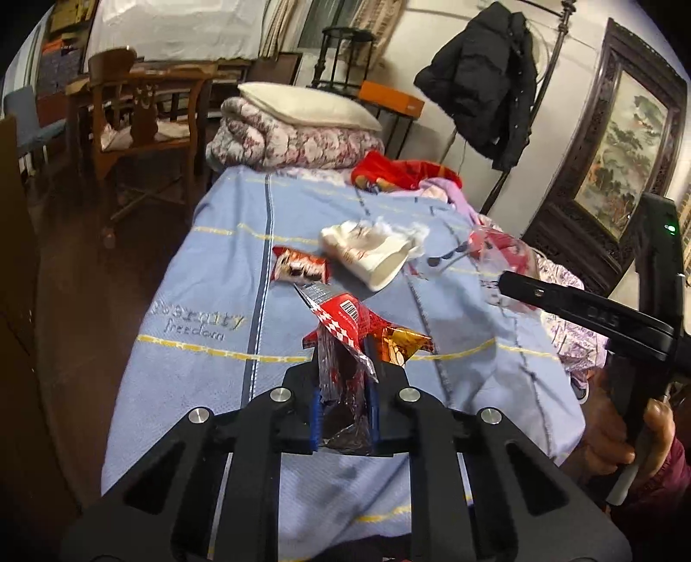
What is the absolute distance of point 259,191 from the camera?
37.8 cm

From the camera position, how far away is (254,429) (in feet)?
0.197

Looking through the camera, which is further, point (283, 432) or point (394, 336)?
point (394, 336)

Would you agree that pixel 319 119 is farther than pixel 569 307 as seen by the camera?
Yes

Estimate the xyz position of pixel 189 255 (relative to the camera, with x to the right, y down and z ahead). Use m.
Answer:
(-0.164, -0.021, 0.243)

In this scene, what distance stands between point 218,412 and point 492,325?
29.7cm

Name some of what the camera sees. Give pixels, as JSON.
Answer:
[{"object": "red snack wrapper", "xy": [346, 320]}]

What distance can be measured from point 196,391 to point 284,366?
0.229 feet

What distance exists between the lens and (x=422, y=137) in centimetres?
150.3

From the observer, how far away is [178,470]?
0.136 ft

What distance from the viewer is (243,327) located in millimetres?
204

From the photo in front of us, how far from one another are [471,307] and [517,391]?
11.8 cm

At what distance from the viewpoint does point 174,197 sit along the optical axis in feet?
3.558

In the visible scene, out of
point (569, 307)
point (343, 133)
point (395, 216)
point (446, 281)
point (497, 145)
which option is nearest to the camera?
point (569, 307)

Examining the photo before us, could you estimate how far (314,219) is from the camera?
1.171 feet

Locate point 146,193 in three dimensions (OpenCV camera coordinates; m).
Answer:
(-0.943, -0.387, 0.948)

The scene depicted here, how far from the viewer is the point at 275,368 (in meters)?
0.186
